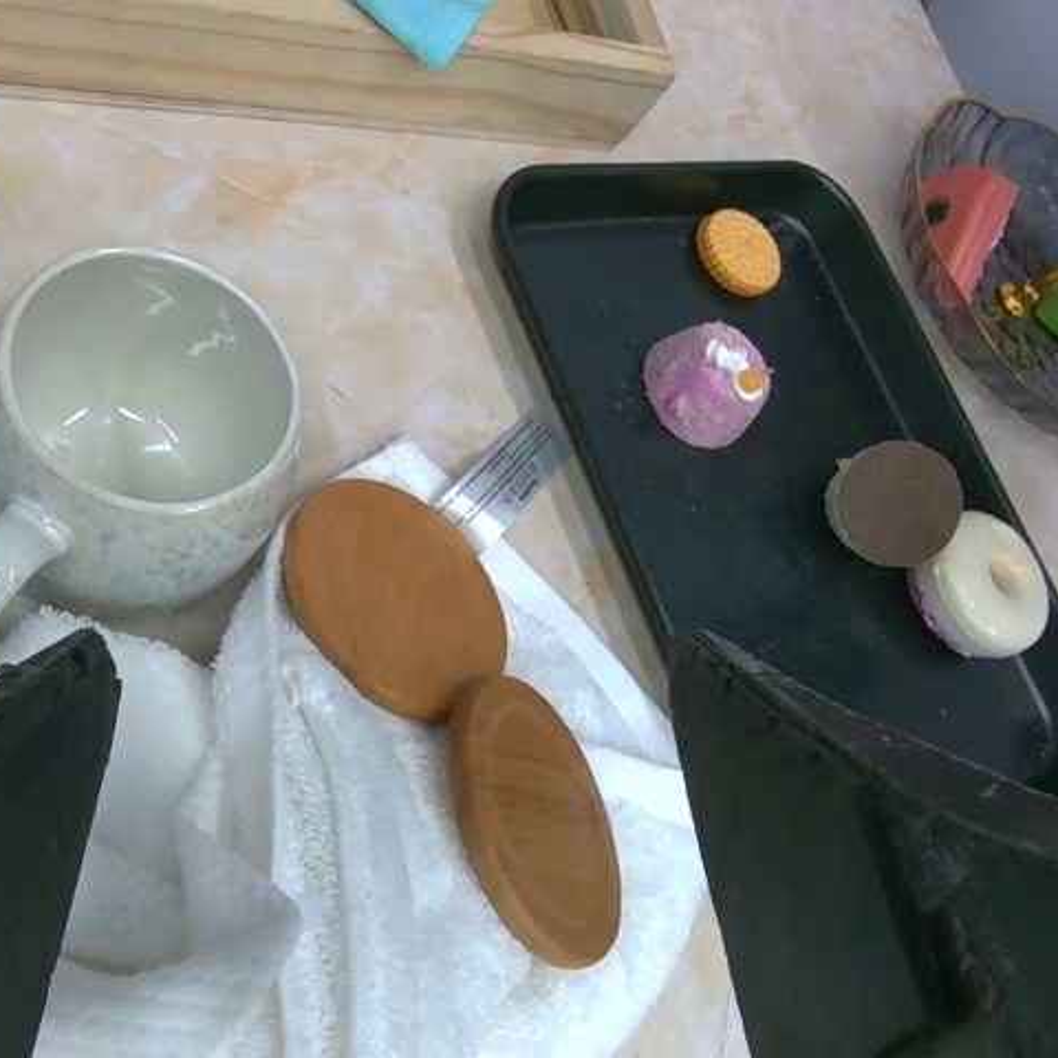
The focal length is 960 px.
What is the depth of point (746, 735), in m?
0.117
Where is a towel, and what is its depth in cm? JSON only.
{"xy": [287, 931], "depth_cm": 19.4}
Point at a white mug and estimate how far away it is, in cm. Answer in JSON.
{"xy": [131, 408], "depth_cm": 31.2}
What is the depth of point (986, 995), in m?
0.071
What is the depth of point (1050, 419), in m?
0.519
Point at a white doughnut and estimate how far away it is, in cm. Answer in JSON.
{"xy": [981, 589], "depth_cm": 42.9}
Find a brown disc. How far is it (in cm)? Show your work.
Position in the image: (527, 799)
Endpoints: (487, 684), (581, 967)
Size in the image = √((581 − 487)² + (967 − 684)²) = 298 px
Physical size ≈ 8.5 cm
Distance = focal length × physical size ÷ size in the image = 960 × 8.5 ÷ 298 = 27.4 cm
